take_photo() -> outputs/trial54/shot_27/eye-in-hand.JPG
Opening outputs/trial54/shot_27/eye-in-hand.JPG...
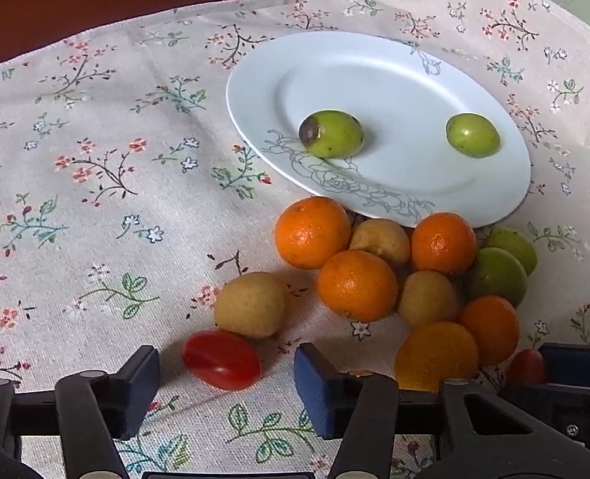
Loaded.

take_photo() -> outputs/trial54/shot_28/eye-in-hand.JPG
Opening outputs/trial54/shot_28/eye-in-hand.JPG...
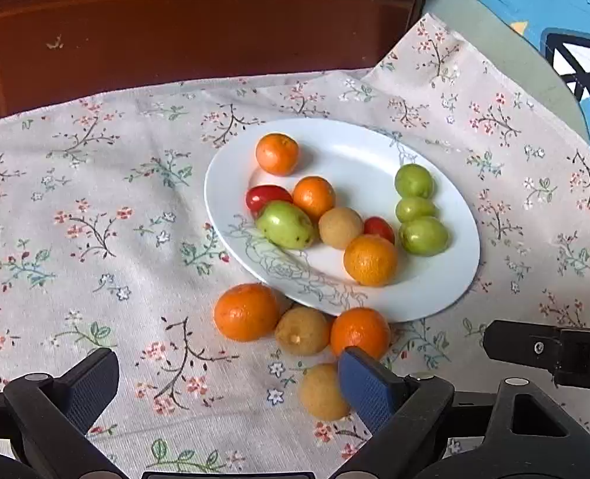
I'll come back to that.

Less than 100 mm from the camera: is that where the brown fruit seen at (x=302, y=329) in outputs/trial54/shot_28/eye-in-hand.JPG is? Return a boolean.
False
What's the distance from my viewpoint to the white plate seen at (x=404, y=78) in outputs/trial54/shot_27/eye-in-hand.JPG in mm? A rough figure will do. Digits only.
319
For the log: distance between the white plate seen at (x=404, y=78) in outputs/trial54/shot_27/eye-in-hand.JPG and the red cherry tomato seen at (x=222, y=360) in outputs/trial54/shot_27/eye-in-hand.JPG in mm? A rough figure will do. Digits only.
263
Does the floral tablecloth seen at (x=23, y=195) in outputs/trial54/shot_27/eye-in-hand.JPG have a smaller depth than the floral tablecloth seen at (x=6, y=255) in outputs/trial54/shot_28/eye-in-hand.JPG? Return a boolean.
True
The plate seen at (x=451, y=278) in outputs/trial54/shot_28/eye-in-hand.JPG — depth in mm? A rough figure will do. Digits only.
284
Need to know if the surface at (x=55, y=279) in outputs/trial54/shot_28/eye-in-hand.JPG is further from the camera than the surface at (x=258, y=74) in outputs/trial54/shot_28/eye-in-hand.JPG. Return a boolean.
False
